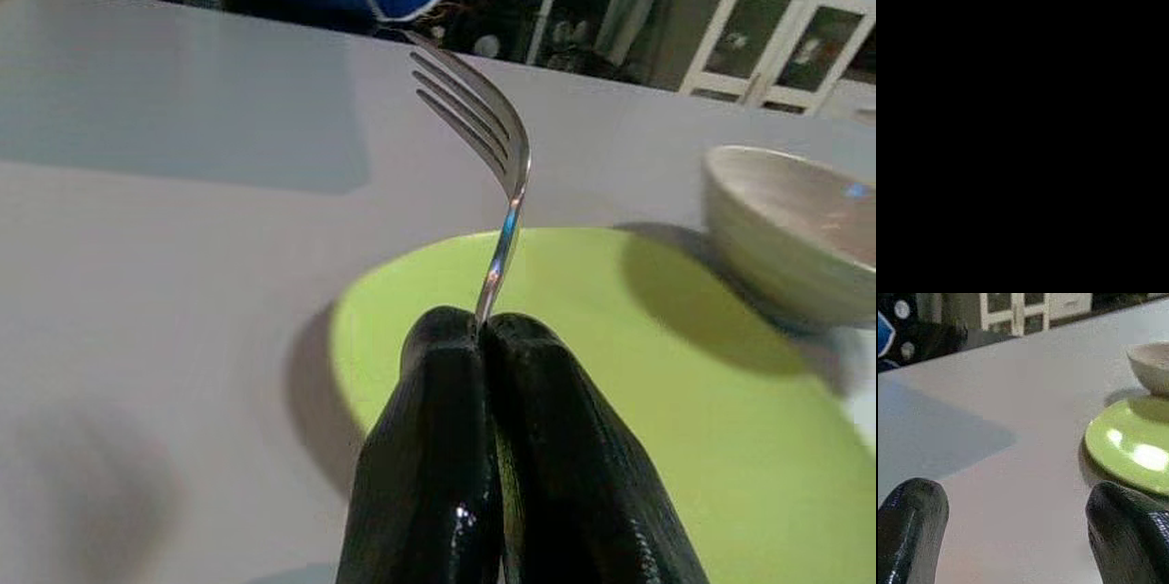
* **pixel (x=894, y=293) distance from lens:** 101 cm
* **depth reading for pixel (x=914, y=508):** 8 cm
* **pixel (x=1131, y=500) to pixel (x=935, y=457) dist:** 36 cm
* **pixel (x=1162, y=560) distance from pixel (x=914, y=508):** 5 cm
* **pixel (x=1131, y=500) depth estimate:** 8 cm
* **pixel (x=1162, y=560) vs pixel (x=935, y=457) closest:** Pixel (x=1162, y=560)
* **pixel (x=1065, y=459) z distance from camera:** 41 cm
